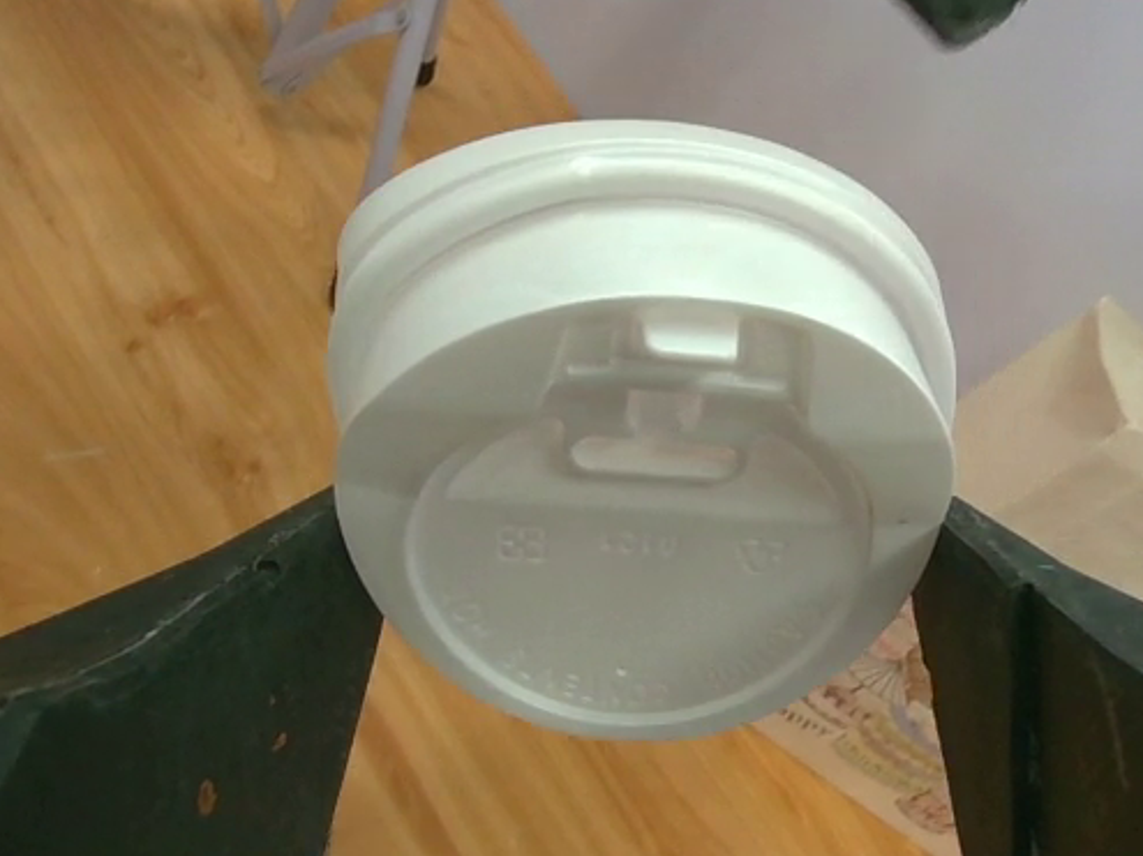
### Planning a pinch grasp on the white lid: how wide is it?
0.066 metres.

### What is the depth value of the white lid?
0.100 metres.

